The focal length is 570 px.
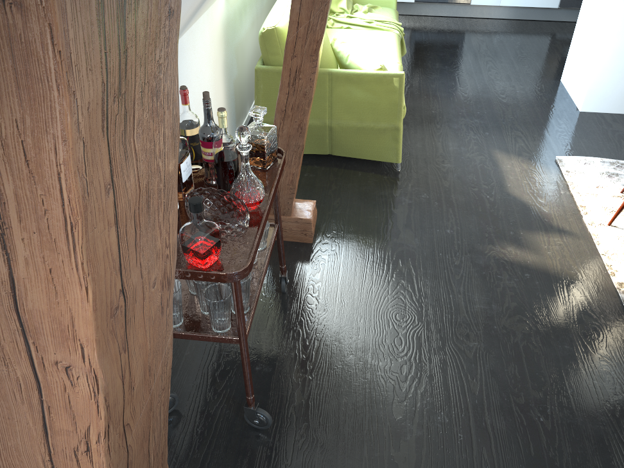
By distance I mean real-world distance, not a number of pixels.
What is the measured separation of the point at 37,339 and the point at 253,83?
158 inches

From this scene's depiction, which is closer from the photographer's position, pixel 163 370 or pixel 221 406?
pixel 163 370

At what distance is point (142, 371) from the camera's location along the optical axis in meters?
0.41

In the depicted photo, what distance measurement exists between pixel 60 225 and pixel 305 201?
2.67 meters

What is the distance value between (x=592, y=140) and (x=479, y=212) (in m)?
1.30

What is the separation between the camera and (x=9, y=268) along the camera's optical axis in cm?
28

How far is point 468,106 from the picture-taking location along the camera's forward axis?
426cm

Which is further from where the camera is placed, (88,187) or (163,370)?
(163,370)

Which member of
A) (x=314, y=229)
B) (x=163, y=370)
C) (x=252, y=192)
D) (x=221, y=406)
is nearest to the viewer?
(x=163, y=370)

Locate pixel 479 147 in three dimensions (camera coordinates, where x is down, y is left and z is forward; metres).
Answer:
(-0.57, -1.10, 3.75)

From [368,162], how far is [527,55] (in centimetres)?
256

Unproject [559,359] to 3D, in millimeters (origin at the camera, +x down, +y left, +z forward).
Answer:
(506, -995, 2289)

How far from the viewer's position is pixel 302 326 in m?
2.43

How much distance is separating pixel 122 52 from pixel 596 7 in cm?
459

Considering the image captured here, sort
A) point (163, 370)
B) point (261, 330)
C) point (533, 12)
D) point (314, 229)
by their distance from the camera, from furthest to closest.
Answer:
point (533, 12) → point (314, 229) → point (261, 330) → point (163, 370)

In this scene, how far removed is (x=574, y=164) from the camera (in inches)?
140

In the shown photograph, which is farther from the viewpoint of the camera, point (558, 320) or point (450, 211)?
point (450, 211)

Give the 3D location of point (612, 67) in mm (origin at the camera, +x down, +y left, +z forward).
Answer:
(-1171, -2111, 3995)

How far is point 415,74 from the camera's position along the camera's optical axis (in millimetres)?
4787

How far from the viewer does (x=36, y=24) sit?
0.68 feet

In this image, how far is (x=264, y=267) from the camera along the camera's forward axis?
6.89 feet

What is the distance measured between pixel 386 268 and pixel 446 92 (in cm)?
226

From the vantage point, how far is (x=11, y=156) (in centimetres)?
24
